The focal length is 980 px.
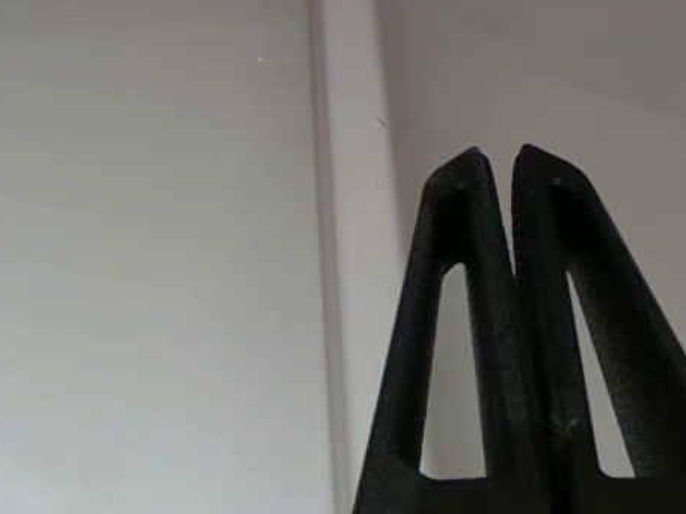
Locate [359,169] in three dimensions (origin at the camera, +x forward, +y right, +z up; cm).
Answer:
(25.3, 0.5, 2.3)

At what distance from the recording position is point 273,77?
36.6 cm

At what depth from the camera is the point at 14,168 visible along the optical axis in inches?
13.64

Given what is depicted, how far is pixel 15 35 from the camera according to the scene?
15.30 inches

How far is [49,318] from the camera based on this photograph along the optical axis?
1.013 feet

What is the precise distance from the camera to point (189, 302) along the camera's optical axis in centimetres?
30.9

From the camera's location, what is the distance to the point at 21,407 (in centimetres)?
29.1

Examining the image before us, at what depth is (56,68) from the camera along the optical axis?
376 mm

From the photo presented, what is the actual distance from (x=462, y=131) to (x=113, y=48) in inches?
5.43

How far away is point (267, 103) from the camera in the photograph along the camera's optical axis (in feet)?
1.177

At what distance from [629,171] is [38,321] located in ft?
0.716

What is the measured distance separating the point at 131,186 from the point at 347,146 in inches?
4.27

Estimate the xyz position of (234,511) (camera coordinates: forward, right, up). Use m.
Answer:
(0.268, -0.028, -0.068)

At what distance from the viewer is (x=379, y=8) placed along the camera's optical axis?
0.305 meters

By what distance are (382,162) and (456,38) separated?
14.7cm

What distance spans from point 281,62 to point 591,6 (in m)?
0.153

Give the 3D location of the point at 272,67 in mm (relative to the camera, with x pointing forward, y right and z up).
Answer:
(369, -26, 71)
